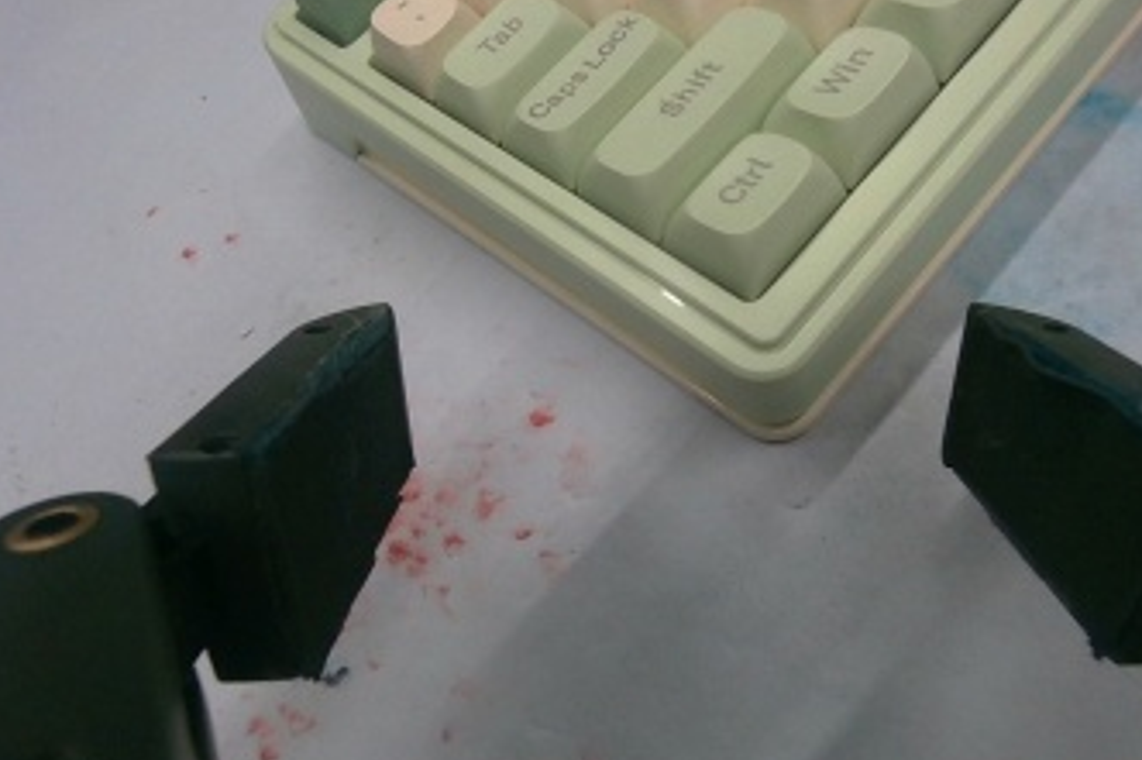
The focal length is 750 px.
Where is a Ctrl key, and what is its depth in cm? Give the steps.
Location: (748, 218)
Edge pixels: (703, 274), (805, 149)
Span in pixels = √((805 − 703)² + (274 − 149)²) = 161 px
Real span ≈ 2.3 cm
Distance = focal length × real span ÷ span in pixels = 750 × 2.3 ÷ 161 = 10.7 cm
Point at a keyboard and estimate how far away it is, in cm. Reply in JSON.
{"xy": [727, 153], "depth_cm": 11.4}
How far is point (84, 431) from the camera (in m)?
0.163
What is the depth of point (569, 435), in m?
0.131
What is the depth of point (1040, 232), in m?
0.122
